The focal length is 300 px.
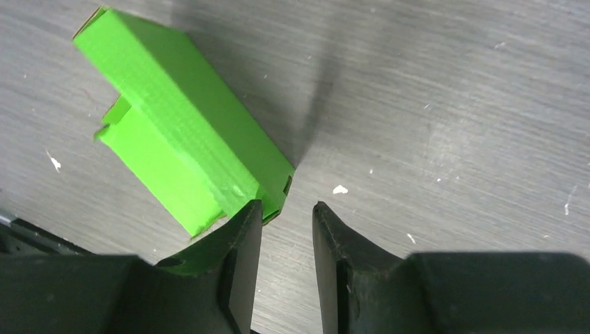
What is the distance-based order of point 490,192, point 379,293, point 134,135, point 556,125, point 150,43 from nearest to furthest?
point 379,293 < point 150,43 < point 556,125 < point 490,192 < point 134,135

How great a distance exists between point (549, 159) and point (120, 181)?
334mm

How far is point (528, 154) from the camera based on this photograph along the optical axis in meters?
0.18

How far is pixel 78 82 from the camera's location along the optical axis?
0.818ft

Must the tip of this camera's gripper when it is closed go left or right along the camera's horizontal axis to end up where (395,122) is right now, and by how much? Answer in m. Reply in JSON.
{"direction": "right", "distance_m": 0.071}

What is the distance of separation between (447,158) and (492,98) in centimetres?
4.4

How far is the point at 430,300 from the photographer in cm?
3.2

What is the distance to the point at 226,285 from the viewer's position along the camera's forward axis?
6.9cm

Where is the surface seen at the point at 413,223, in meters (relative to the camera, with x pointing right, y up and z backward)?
(0.089, -0.039, -0.220)

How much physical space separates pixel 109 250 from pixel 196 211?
14.9 cm

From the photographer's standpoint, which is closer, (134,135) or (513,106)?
(513,106)

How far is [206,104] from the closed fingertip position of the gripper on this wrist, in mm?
70

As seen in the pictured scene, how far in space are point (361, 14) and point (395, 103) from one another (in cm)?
5.7

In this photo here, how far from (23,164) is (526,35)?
0.44 metres

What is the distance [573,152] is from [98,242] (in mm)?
416

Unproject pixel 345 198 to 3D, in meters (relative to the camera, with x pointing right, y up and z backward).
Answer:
(0.041, -0.021, -0.226)

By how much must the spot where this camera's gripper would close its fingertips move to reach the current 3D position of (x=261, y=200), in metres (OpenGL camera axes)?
(-0.012, 0.003, -0.005)

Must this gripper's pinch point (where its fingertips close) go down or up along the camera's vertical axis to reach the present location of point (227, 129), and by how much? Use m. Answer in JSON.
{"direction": "up", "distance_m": 0.041}

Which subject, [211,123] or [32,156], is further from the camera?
[32,156]

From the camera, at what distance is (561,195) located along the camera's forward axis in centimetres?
18.6

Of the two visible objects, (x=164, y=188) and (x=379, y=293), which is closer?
(x=379, y=293)

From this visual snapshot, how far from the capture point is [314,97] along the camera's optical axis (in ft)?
0.67

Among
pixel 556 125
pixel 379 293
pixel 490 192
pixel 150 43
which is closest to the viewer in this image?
pixel 379 293

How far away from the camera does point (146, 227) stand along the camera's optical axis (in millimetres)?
296

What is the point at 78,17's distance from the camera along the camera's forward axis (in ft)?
0.74

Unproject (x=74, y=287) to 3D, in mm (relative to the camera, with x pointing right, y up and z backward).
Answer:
(-23, -13, -32)

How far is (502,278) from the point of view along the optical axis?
0.107 feet
